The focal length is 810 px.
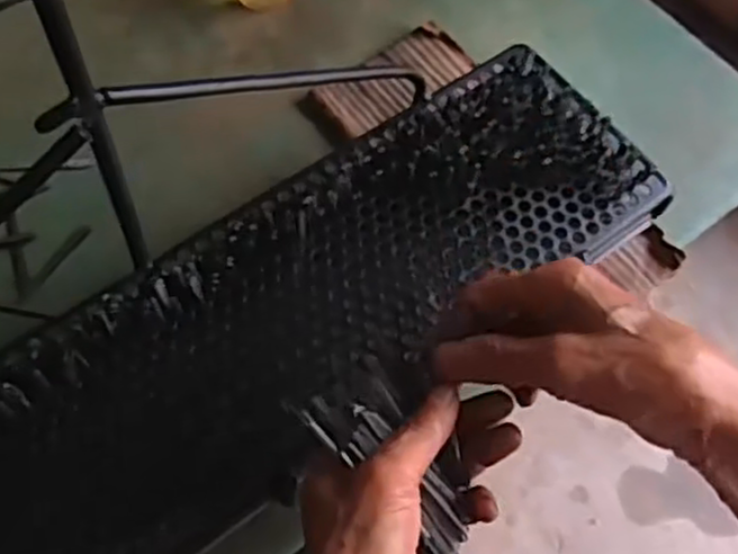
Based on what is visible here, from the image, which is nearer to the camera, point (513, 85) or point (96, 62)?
point (513, 85)

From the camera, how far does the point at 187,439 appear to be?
0.428 meters

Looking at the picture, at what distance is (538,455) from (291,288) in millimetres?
737

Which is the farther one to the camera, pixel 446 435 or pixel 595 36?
pixel 595 36

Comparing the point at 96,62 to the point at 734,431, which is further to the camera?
the point at 96,62

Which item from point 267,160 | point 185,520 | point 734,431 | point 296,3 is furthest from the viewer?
point 296,3

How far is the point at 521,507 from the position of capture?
1.078 metres

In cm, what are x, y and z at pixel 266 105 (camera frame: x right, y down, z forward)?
(-7.7, -12.8, 59.0)

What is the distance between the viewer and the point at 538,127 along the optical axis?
1.691 feet

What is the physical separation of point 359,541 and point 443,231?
8.49 inches

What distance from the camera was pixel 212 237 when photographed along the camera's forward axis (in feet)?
1.555

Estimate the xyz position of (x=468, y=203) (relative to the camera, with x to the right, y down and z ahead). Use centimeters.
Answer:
(6.1, -4.6, 50.4)

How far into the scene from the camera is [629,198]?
20.11 inches

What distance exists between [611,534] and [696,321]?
1.078ft

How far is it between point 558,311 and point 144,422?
0.217m

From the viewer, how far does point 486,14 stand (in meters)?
0.655

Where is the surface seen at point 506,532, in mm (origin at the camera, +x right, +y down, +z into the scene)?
(170, 316, 1049)

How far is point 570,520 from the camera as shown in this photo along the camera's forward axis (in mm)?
1118

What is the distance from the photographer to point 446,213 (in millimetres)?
499

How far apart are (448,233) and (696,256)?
2.815 feet

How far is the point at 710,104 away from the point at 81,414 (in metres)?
0.512

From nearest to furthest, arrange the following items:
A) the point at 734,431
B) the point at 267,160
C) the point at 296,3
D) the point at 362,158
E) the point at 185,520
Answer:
the point at 734,431, the point at 185,520, the point at 362,158, the point at 267,160, the point at 296,3

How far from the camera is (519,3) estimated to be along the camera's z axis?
0.665m
